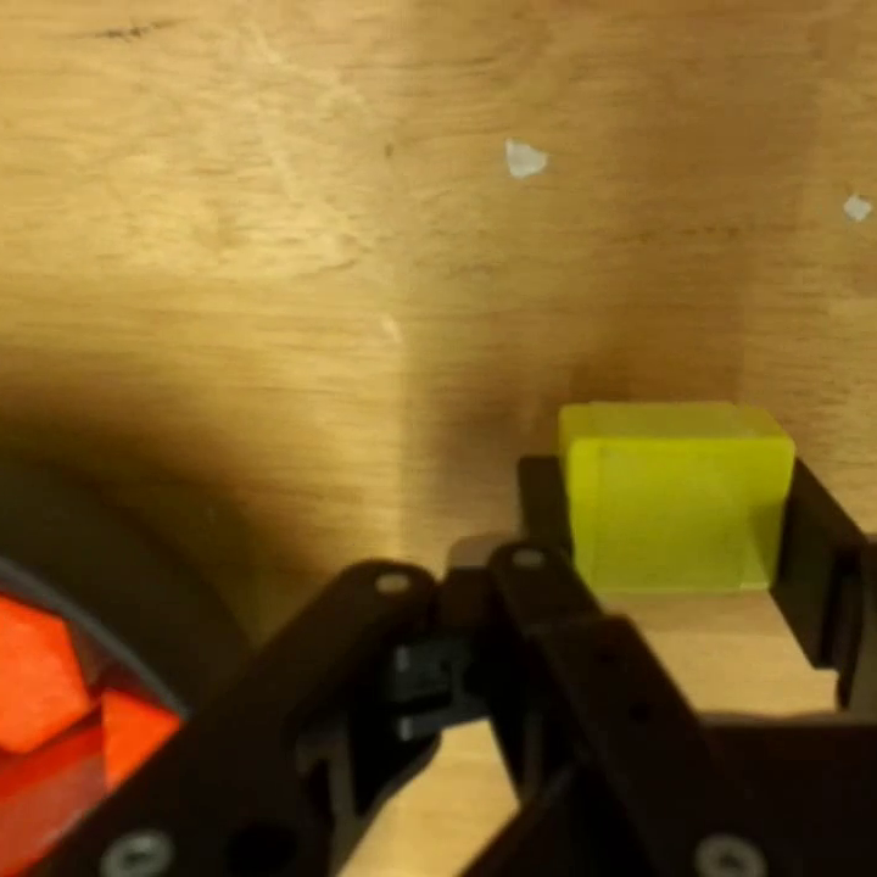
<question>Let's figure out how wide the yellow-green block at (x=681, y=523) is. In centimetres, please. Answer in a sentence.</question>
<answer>The physical width of the yellow-green block at (x=681, y=523) comes out to 3.8 cm.</answer>
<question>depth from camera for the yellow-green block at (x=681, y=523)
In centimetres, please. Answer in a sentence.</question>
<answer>From the viewpoint of this photo, the yellow-green block at (x=681, y=523) is 15.1 cm away.</answer>
